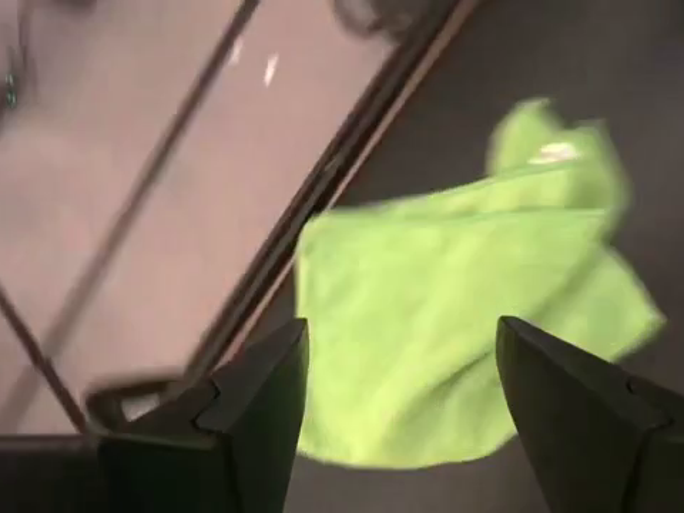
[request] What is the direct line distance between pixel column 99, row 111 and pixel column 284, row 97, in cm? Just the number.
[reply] 90.7
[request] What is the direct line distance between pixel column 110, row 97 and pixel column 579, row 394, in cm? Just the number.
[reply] 213.2
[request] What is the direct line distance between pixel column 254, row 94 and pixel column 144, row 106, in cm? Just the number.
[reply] 52.1
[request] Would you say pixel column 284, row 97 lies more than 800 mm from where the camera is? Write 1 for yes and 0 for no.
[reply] 1
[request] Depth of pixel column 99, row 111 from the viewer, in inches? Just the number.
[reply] 74.4
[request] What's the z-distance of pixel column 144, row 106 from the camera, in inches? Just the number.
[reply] 69.4
